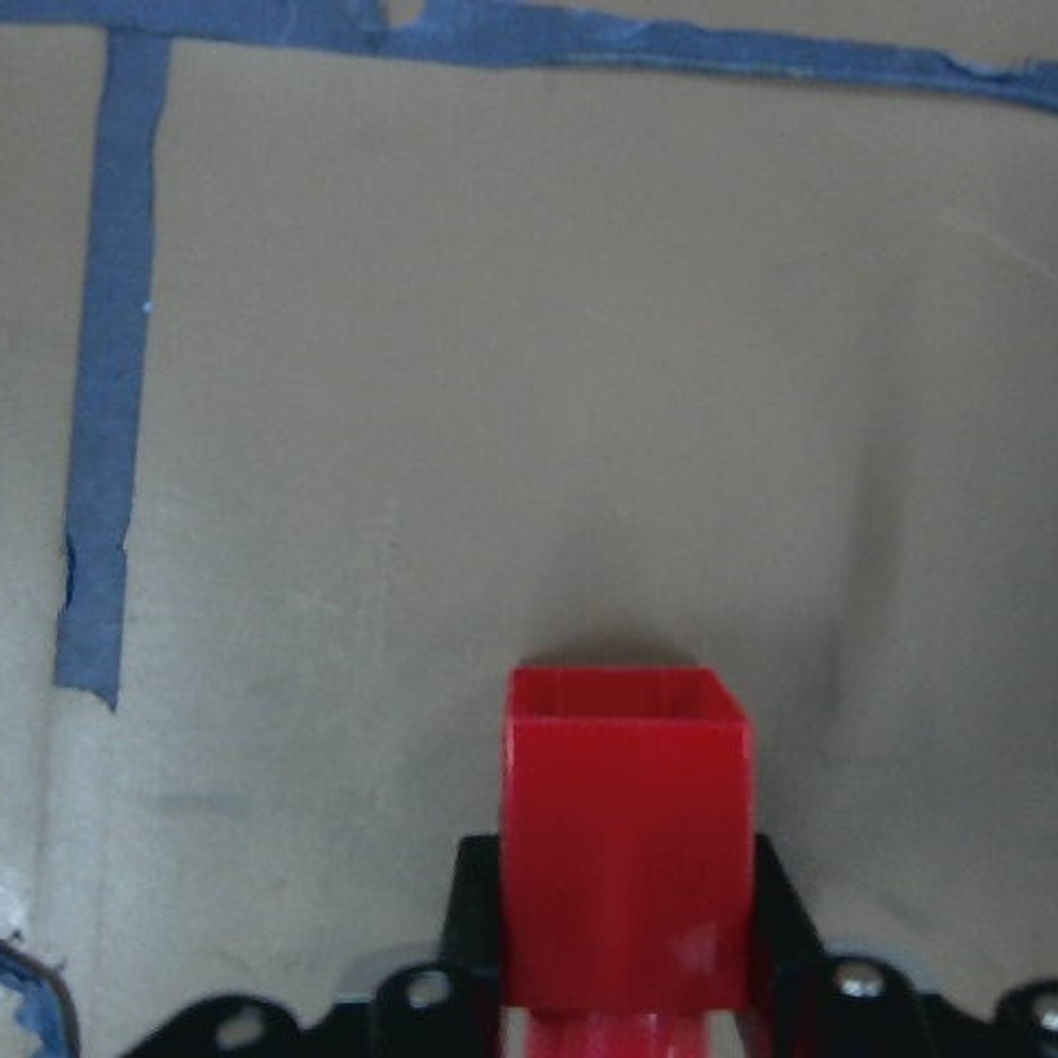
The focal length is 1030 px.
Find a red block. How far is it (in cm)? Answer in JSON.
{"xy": [629, 781], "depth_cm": 12.6}
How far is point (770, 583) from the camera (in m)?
0.158
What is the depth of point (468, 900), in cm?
12.8
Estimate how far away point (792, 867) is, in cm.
16.1
